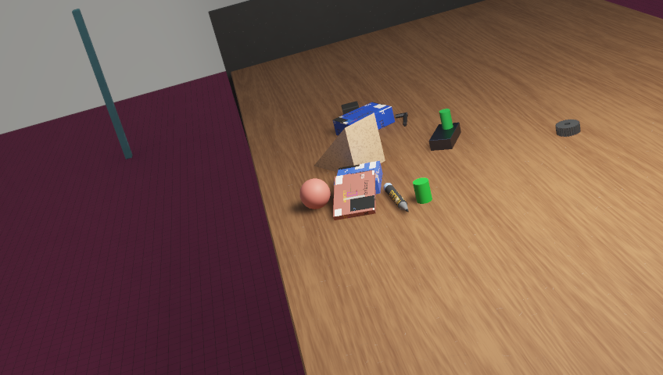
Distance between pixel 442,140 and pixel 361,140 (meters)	0.123 m
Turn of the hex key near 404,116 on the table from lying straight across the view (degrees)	84 deg
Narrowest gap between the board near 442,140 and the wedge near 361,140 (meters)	0.070 m
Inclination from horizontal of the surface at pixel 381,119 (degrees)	90 deg
